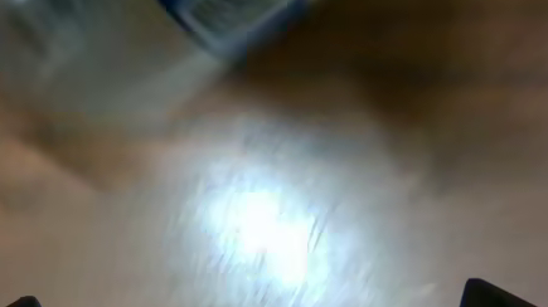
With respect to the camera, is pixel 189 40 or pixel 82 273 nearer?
pixel 189 40

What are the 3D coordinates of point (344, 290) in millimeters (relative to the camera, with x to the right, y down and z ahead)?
(23, 45, 134)

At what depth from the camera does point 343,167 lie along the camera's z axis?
0.393ft

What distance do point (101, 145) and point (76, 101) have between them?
0.014 meters

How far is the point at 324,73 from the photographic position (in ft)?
0.365

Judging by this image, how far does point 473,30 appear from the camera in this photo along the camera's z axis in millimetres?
109

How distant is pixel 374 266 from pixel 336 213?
2.3cm

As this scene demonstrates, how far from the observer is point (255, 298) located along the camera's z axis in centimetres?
13.5

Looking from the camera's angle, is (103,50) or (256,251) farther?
(256,251)

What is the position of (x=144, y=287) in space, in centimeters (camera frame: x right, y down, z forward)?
(-4.4, 4.5, 13.2)

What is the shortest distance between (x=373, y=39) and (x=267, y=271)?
0.250 feet

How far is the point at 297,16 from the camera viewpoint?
10.7cm

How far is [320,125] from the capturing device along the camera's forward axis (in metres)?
0.116

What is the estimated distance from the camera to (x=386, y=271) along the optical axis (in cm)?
13.2

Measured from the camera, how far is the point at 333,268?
13.1 cm

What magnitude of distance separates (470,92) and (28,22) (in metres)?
0.119

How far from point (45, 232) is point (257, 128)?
76mm

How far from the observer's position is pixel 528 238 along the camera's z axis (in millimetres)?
128

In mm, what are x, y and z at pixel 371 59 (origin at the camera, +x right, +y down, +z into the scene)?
(25, -24, 111)

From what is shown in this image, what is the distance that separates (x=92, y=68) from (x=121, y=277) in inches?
2.68

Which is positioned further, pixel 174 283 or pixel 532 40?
pixel 174 283
